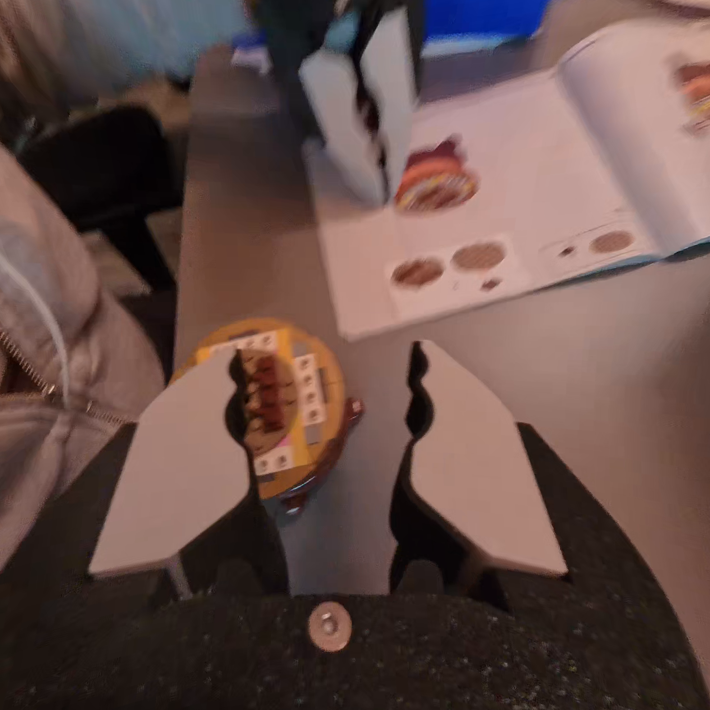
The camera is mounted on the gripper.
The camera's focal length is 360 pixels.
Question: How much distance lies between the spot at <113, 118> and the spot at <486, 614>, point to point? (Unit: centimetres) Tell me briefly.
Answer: Measured in 3D, the distance from the spot at <113, 118> to the spot at <486, 614> is 48.9 cm.

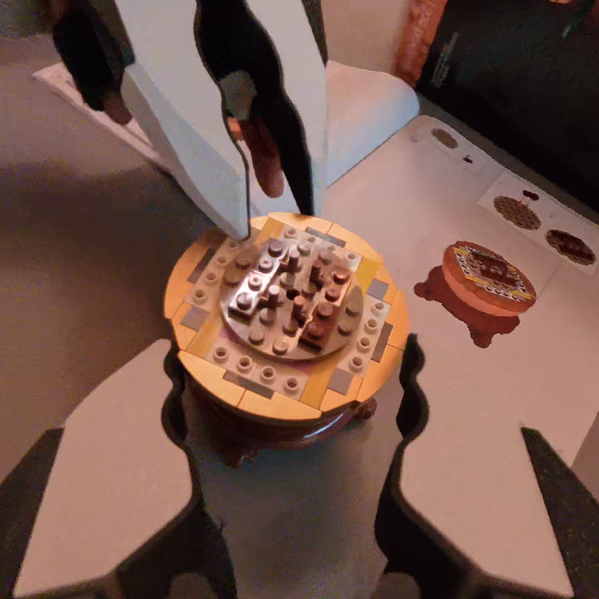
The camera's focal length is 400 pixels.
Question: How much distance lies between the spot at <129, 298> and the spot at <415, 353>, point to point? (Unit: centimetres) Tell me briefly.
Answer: Measured in 3D, the distance from the spot at <129, 298> to the spot at <415, 353> is 14.9 cm.

